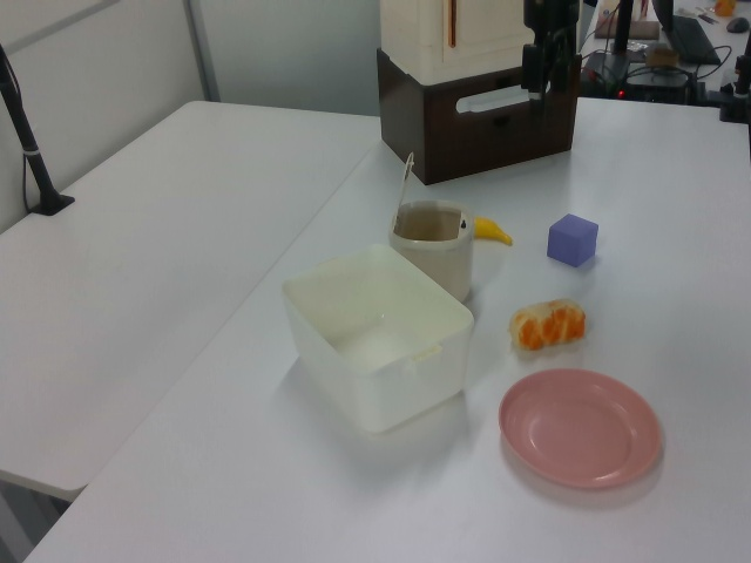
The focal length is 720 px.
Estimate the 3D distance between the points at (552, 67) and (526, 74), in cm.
4.1
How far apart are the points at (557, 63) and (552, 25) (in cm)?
11.5
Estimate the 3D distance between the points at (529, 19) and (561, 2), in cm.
4.8
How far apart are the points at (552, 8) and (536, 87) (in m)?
0.10
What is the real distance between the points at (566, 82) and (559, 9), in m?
0.15
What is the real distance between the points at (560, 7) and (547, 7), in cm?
1.7
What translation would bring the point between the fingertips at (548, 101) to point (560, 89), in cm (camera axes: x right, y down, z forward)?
2.4, -2.5, 2.6
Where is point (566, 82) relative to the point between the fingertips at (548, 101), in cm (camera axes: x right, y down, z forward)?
3.0, -3.2, 1.5
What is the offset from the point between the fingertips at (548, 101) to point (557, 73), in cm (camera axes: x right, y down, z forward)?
1.8, -4.6, 1.4
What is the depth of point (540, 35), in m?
0.98
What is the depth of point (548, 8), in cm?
95.5
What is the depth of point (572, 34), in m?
1.05
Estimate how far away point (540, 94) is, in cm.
101.1
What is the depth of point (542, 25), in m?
0.97
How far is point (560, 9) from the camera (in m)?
0.96
